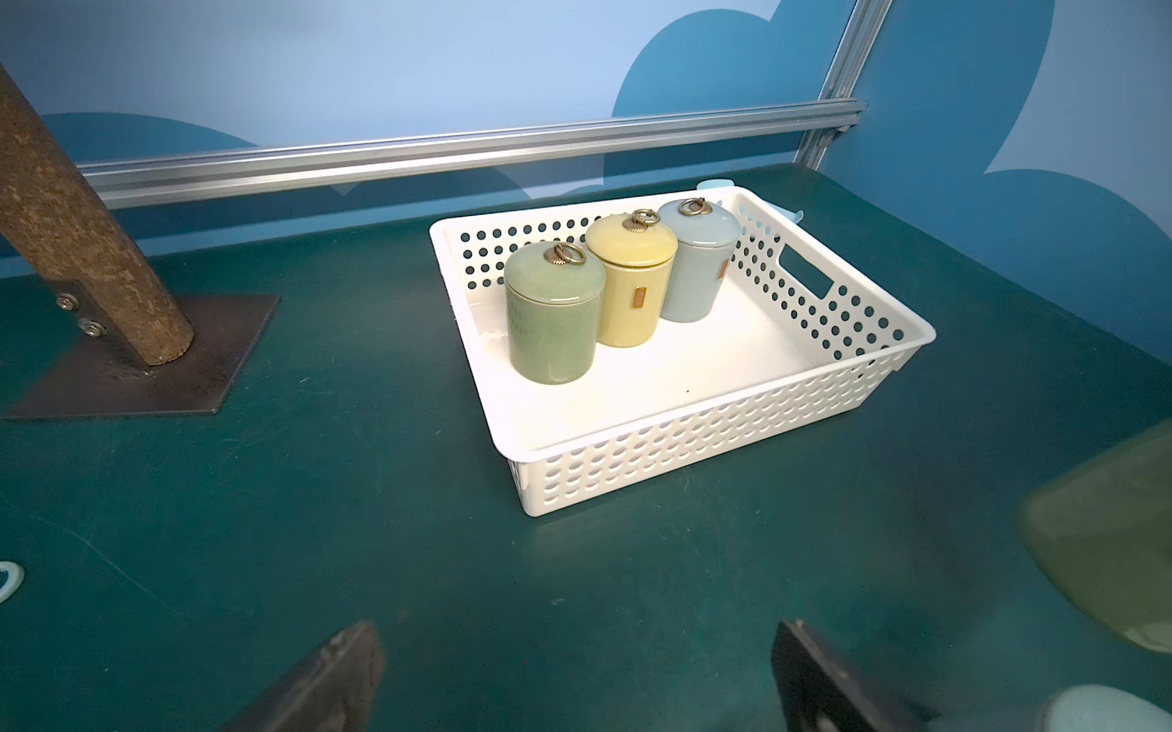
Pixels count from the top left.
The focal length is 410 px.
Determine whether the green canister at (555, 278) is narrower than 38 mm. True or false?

false

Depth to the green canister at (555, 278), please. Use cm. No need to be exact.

30

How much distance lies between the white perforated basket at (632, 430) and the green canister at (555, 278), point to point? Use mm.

125

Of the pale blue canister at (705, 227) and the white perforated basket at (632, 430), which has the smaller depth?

white perforated basket

